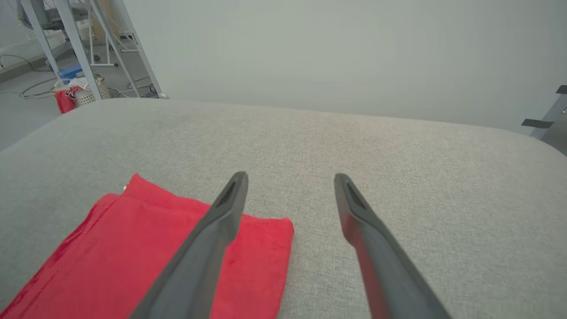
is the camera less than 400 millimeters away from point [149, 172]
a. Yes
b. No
a
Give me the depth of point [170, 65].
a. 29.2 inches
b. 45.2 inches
a
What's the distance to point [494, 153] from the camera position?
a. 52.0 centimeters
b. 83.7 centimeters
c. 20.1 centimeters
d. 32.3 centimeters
d
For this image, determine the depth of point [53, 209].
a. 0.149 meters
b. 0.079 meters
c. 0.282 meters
c
